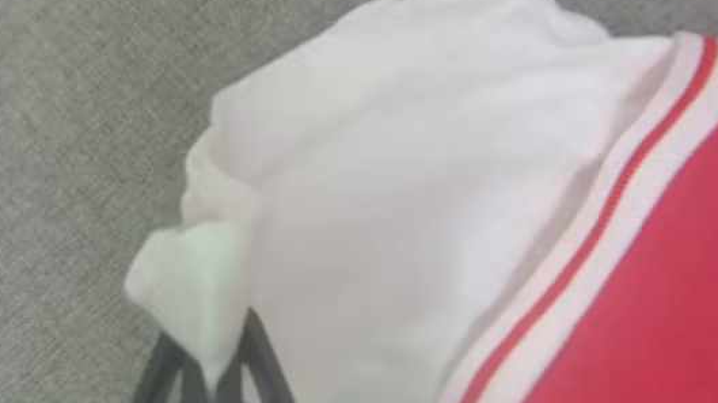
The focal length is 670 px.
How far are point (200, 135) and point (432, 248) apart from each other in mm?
60

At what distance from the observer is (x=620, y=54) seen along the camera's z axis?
16.3 cm

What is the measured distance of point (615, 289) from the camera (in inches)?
6.31

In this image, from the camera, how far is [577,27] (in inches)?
6.43

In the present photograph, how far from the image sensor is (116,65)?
15.5 cm

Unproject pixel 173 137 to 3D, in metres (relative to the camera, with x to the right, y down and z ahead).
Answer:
(-0.043, -0.015, 0.154)

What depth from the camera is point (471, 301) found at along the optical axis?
155 mm

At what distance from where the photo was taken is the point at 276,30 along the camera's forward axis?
15.9cm

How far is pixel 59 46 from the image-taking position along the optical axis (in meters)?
0.154

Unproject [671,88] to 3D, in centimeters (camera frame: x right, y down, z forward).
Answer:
(6.9, -2.5, 16.3)

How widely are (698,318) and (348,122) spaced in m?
0.092

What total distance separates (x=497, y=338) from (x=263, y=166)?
0.217ft

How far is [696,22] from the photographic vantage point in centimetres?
16.8

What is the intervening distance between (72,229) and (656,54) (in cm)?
14.0

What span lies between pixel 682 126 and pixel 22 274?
15.6cm

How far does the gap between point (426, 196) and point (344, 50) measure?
3.8 centimetres

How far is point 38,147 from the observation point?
151 mm

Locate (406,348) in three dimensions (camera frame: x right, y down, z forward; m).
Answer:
(0.011, 0.033, 0.152)
